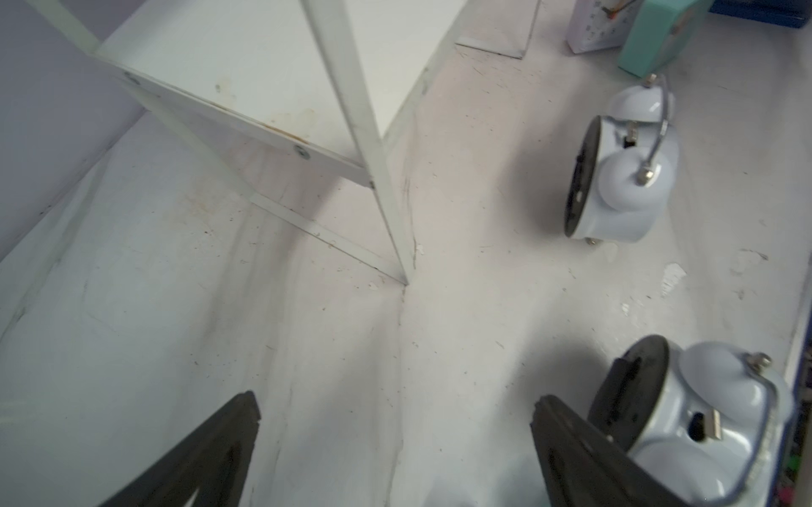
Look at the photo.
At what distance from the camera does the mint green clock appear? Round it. roughly 10 in
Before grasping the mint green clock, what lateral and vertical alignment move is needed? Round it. right: 9 in, then up: 6 in
